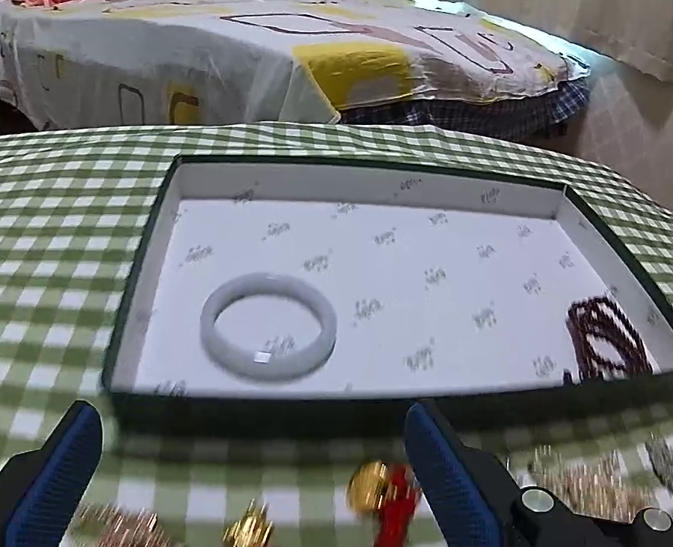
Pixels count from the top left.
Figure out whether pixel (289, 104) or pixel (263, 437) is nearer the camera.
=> pixel (263, 437)
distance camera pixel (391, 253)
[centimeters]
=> around 30.5cm
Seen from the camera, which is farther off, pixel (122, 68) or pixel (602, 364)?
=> pixel (122, 68)
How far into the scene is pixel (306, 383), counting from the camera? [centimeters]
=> around 21.1cm
